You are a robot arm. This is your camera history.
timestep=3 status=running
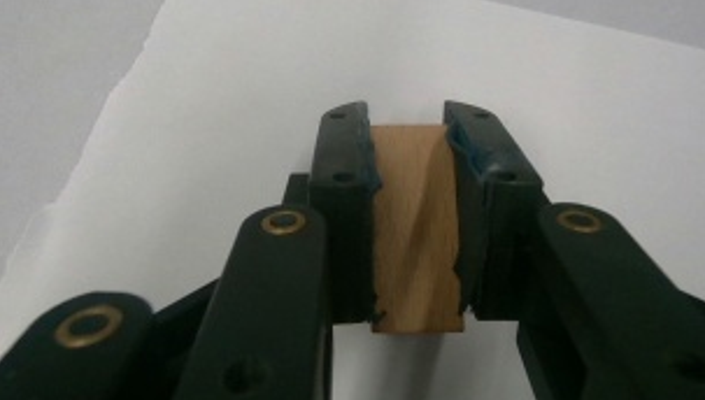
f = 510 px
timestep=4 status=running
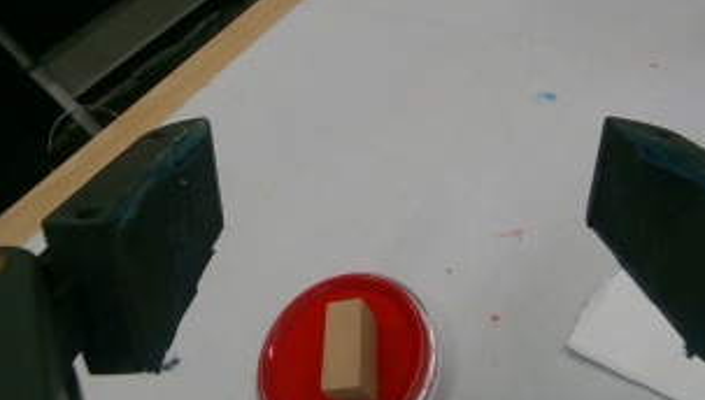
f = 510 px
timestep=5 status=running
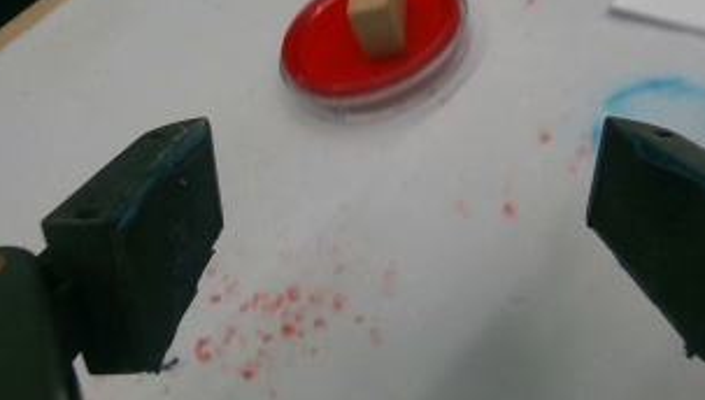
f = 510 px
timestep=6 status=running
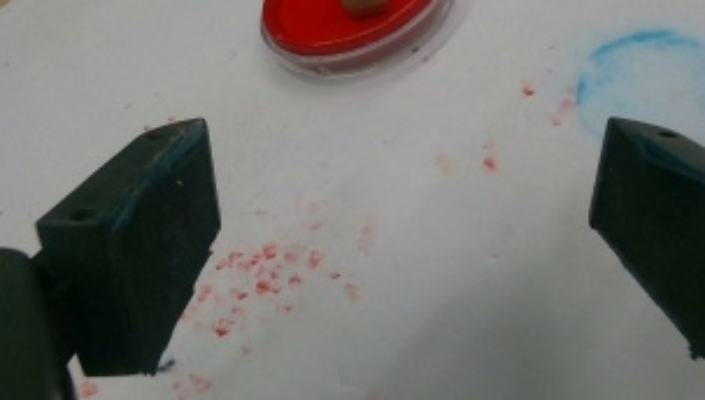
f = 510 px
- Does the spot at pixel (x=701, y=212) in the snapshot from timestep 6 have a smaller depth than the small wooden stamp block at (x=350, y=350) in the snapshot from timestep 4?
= yep
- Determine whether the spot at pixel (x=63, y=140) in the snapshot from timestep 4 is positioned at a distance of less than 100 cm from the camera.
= nope
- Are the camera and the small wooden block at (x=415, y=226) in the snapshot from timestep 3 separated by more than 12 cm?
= nope
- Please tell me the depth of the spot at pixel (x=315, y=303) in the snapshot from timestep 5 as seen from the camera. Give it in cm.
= 15.8
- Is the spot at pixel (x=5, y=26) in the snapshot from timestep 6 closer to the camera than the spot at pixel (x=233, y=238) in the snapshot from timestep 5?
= nope
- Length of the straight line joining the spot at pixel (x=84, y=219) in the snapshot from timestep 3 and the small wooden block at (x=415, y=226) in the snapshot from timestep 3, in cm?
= 7.1
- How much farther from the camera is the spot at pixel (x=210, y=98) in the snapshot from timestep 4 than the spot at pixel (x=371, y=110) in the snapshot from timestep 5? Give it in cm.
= 22.1
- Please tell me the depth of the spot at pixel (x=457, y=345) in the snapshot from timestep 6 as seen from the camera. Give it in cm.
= 12.3
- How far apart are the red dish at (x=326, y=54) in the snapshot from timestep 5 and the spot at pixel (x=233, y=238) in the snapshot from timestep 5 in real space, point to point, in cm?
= 8.2
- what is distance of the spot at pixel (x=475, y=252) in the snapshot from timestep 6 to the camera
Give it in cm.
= 13.4
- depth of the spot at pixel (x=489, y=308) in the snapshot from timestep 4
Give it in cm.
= 21.9
